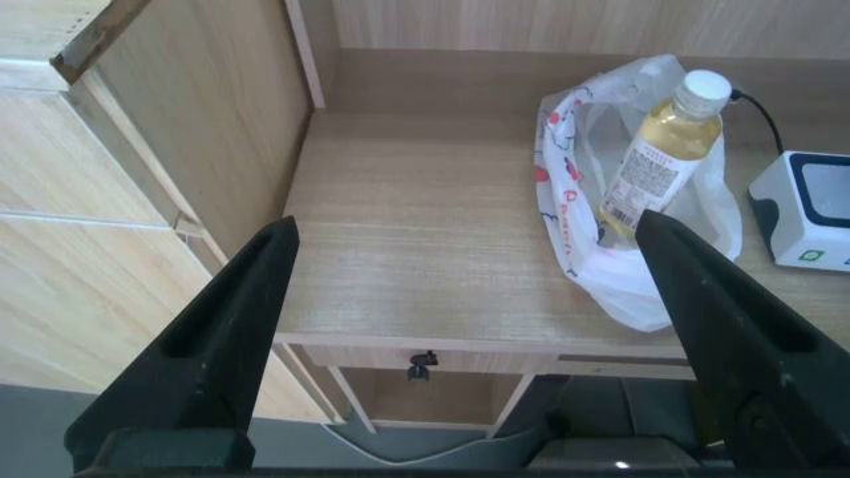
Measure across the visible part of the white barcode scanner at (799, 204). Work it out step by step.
True size ≈ 11.8 cm
Edge pixels: (799, 152), (799, 266)
Apparent size = 266 - 152 = 114 px
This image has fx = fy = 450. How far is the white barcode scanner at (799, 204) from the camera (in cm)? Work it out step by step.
Distance = focal length × true size / apparent size = 450 × 11.8 / 114 = 46.6 cm
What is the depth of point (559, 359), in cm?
49.6
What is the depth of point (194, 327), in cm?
9.0
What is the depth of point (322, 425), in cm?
103.1
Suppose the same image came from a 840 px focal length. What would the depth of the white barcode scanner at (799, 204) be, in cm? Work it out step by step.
Distance = focal length × true size / apparent size = 840 × 11.8 / 114 = 86.9 cm
